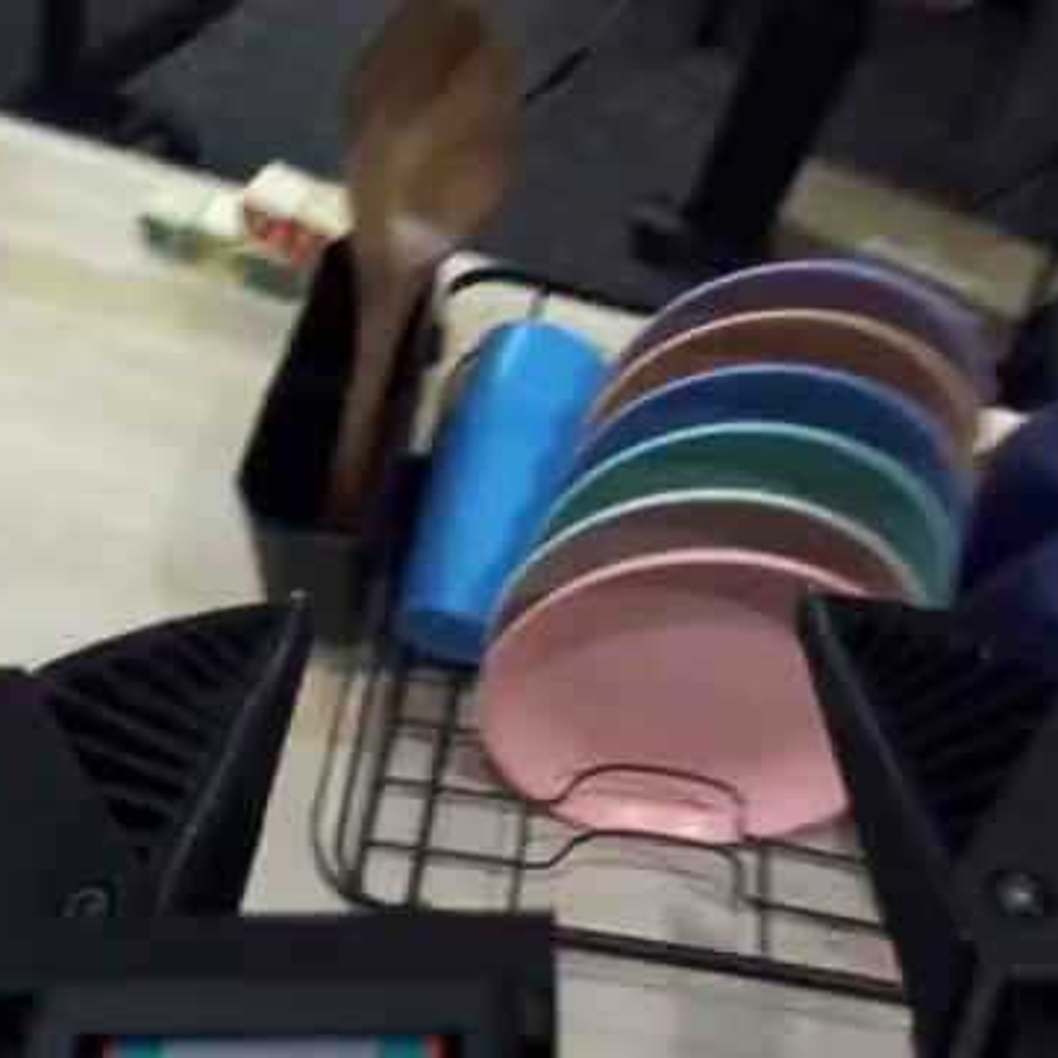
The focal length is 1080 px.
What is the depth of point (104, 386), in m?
0.558
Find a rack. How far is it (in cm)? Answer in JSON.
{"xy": [756, 909], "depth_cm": 47.9}
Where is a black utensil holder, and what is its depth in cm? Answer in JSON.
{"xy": [327, 562], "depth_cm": 40.1}
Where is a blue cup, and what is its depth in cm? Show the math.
Pixel: (509, 430)
Edge pixels: (416, 648), (556, 328)
Apparent size = sqrt((556 - 416)^2 + (648 - 328)^2) = 349 px
Physical size: about 16.3 cm
Depth = focal length * physical size / apparent size = 1080 * 16.3 / 349 = 50.4 cm
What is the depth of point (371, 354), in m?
0.423
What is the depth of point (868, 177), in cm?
220.1
